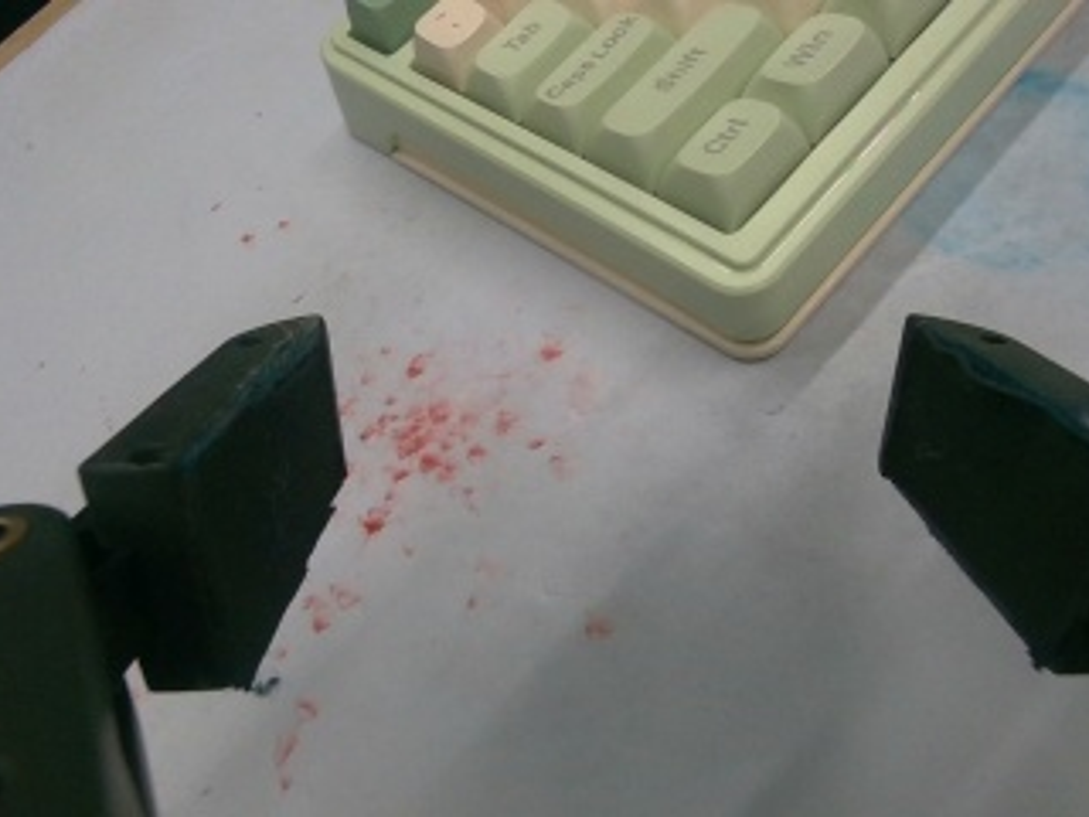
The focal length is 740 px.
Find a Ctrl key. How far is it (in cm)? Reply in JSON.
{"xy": [746, 148], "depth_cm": 12.5}
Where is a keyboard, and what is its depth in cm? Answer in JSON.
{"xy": [702, 141], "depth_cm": 13.0}
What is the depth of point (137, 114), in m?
0.268
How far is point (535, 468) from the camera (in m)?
0.144
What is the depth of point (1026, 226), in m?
0.134
